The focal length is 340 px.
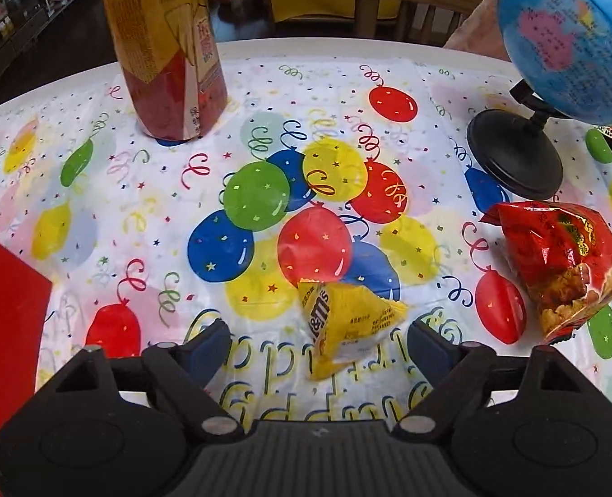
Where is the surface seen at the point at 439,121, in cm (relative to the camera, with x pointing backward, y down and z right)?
(-25.0, -10.6, 11.0)

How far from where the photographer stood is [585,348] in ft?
0.537

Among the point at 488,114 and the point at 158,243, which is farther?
the point at 488,114

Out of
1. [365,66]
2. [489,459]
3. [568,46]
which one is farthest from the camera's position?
[365,66]

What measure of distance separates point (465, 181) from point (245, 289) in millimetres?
168

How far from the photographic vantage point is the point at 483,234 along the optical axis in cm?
20.2

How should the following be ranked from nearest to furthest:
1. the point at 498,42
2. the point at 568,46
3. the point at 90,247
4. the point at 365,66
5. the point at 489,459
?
the point at 489,459 < the point at 568,46 < the point at 90,247 < the point at 365,66 < the point at 498,42

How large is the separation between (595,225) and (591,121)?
0.226 feet

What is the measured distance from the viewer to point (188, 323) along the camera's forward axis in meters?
0.174

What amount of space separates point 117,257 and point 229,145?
0.111 m

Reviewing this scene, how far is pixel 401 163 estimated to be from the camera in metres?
0.227

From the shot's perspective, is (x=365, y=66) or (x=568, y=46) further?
(x=365, y=66)

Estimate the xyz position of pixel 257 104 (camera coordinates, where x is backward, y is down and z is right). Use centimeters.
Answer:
(-25.2, -11.5, -4.0)

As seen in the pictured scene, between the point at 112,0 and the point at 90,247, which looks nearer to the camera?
the point at 112,0

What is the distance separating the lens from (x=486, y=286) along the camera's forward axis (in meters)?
0.186

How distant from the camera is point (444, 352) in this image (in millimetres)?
108

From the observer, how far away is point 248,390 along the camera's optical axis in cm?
16.0

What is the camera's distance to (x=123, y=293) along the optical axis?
0.180m

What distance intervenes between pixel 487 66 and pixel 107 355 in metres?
0.440

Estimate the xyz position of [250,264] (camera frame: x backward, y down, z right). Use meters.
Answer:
(-0.191, 0.009, -0.031)

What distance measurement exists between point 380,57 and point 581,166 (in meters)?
0.227

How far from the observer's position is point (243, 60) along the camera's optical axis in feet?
0.927

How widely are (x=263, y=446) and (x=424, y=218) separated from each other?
0.184 meters
